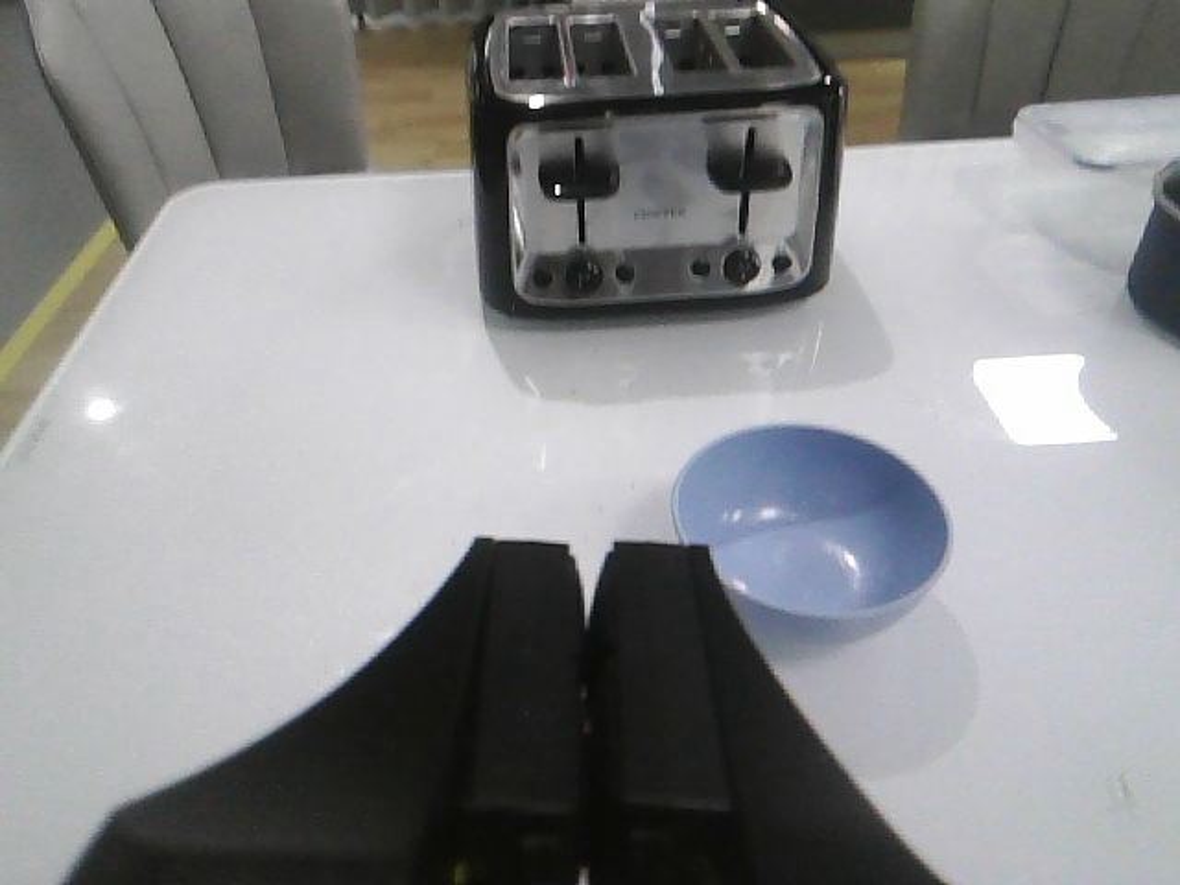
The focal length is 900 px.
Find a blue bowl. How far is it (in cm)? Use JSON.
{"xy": [821, 526], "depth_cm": 50.1}
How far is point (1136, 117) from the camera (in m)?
0.754
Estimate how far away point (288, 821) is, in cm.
6.3
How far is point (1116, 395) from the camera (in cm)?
59.4
